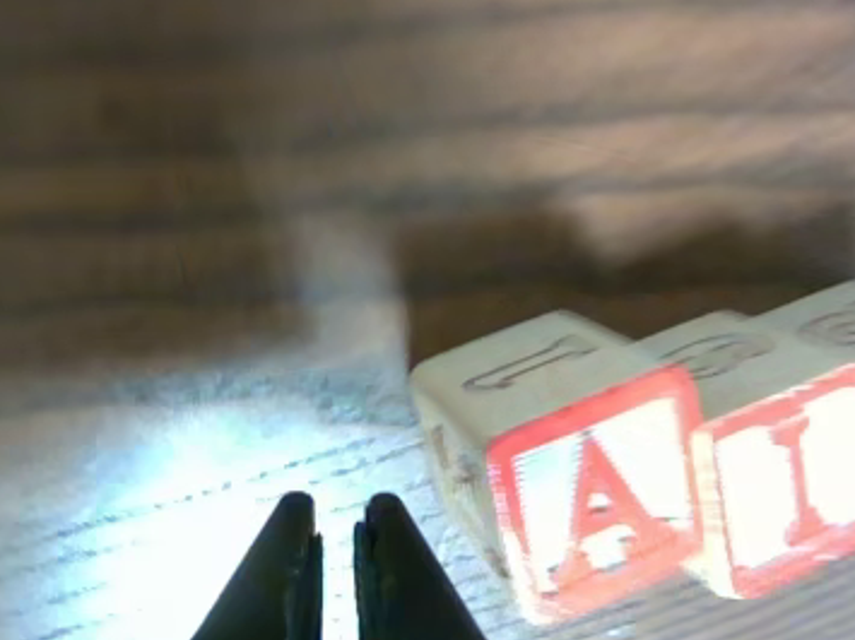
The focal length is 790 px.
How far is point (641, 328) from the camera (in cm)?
13.6
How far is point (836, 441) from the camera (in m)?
0.111
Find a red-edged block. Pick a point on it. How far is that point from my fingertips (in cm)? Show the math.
Where the fingertips would meet: pixel (325, 539), depth ≈ 9.5 cm
Red-edged block: pixel (786, 441), depth ≈ 10.9 cm
Forward = object depth - fingertip depth = 10.9 - 9.5 = 1.4 cm
Right of the fingertips ≈ 6.4 cm
Down from the fingertips ≈ -0.9 cm
Straight-line distance = √(forward² + right² + down²) = √(1.4² + 6.4² + (-0.9)²) = 6.6 cm
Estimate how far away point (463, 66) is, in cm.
12.0
